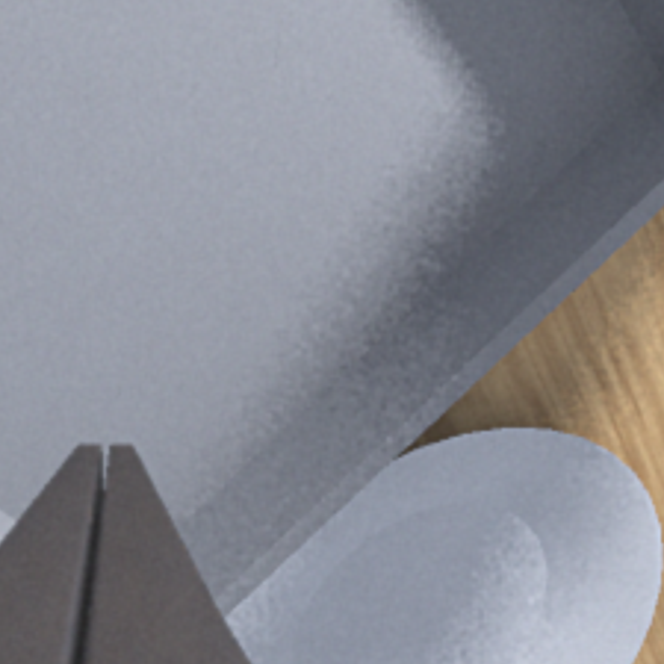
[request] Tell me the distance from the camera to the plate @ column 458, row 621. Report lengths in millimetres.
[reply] 380
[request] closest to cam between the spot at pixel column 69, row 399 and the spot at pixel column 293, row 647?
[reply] spot at pixel column 69, row 399
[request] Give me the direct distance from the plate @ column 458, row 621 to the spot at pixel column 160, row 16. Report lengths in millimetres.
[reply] 250
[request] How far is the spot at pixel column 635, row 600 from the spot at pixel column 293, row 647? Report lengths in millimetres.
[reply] 134
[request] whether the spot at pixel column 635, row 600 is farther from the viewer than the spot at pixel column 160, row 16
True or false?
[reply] True.
